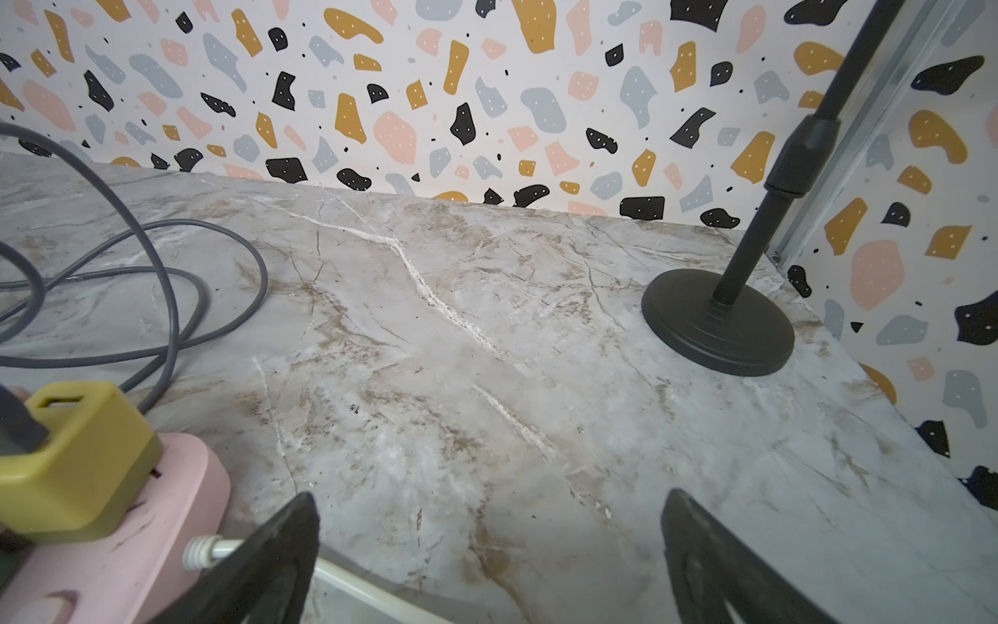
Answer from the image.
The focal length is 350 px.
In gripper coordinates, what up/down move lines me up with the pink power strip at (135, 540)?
Move 5.1 centimetres down.
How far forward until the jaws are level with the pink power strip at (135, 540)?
Approx. 2.3 centimetres.
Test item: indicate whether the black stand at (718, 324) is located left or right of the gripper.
Right, as far as I can tell.
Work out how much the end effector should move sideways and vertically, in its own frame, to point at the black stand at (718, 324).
It's 17.4 centimetres to the right and 4.3 centimetres down.
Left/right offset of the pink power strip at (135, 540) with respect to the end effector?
14.2 centimetres to the left, roughly.
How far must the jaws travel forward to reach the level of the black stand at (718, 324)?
Still 17.8 centimetres.
